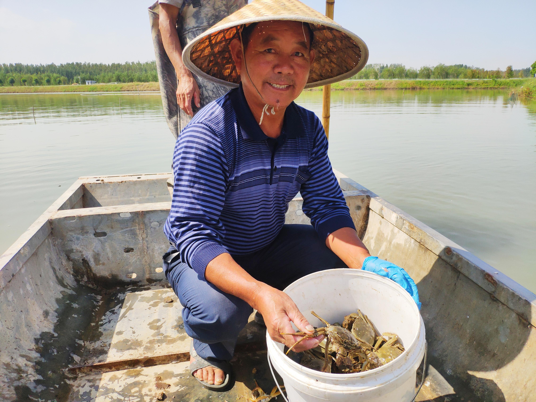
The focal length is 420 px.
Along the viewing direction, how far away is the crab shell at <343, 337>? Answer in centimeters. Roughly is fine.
approximately 104 centimeters
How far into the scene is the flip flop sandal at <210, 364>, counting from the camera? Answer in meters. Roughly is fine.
approximately 1.26 meters
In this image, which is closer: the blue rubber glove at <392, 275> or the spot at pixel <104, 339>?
the blue rubber glove at <392, 275>
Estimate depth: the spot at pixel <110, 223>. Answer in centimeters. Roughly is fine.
approximately 166 centimeters
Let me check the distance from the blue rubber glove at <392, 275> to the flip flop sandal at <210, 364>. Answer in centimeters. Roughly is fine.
approximately 60 centimeters
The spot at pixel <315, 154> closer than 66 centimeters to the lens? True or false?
false
